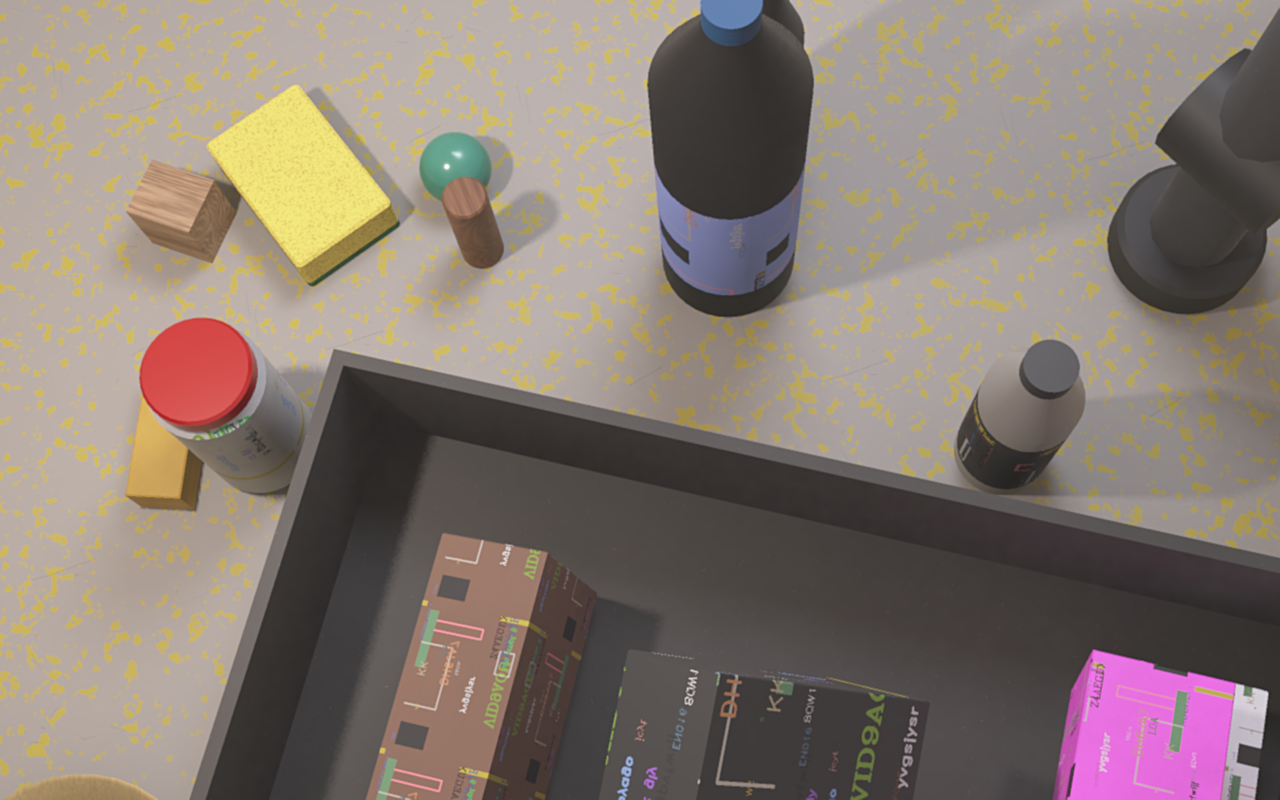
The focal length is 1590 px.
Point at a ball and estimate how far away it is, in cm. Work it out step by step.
Position in the image: (453, 162)
Edge pixels: (420, 174), (487, 153)
Apparent span = √((487 - 420)² + (174 - 153)²) = 70 px
Physical span ≈ 4.6 cm
Depth = focal length × physical span / apparent span = 1590 × 4.6 / 70 = 104.5 cm
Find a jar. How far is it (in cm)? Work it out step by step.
Position in the image: (225, 403)
Edge pixels: (189, 448), (267, 359)
Apparent span = √((267 - 189)² + (448 - 359)²) = 118 px
Physical span ≈ 6.7 cm
Depth = focal length × physical span / apparent span = 1590 × 6.7 / 118 = 90.3 cm
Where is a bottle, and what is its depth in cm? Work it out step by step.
Position in the image: (729, 155)
Edge pixels: (653, 159), (805, 159)
Apparent span = 805 - 653 = 152 px
Physical span ≈ 8.3 cm
Depth = focal length × physical span / apparent span = 1590 × 8.3 / 152 = 86.8 cm
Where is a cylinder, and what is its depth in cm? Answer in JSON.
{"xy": [473, 222], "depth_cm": 99.2}
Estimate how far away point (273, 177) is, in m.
1.051
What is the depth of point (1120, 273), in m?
1.029
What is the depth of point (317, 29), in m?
1.126
